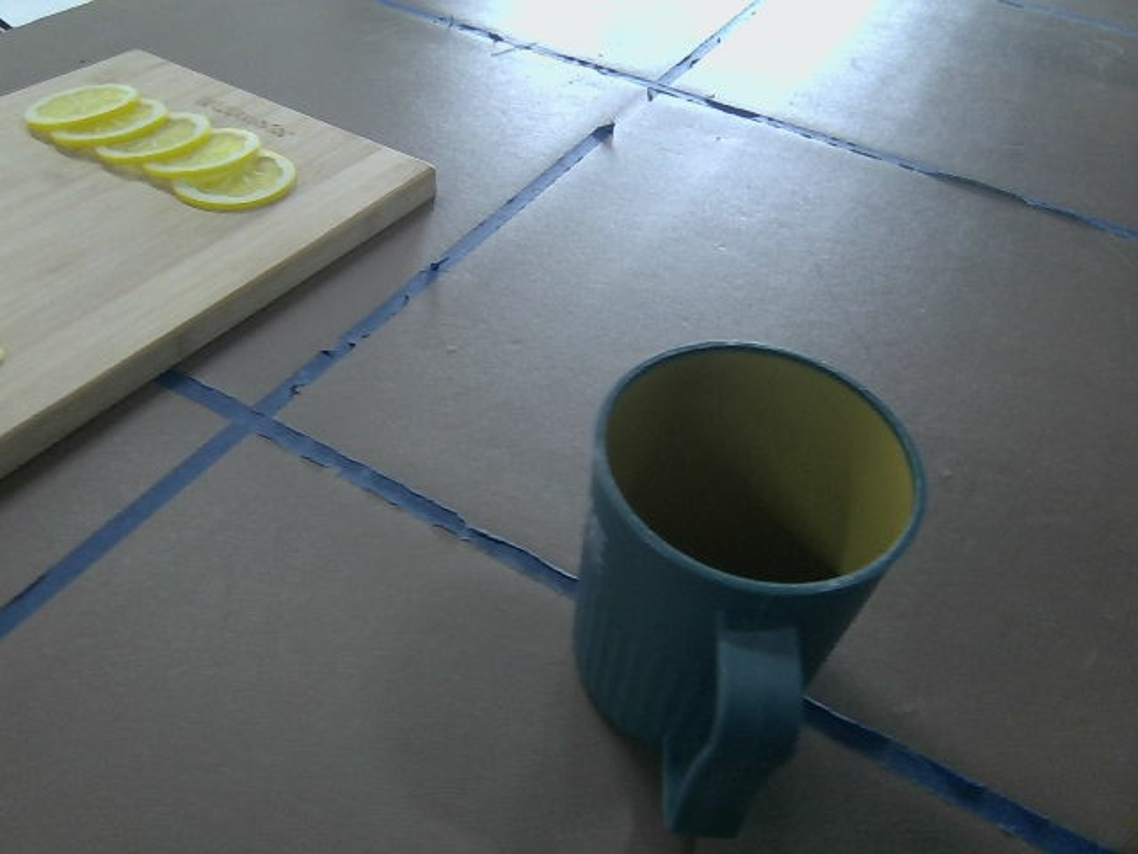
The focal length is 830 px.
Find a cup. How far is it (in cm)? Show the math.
Pixel: (760, 484)
Opposite edges: (616, 724), (819, 363)
Apparent size = sqrt((819 - 616)^2 + (724 - 363)^2) = 414 px
Physical size ≈ 11.9 cm
Depth = focal length * physical size / apparent size = 830 * 11.9 / 414 = 23.9 cm
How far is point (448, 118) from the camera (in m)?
0.52
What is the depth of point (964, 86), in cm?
62.4
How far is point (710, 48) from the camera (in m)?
0.63
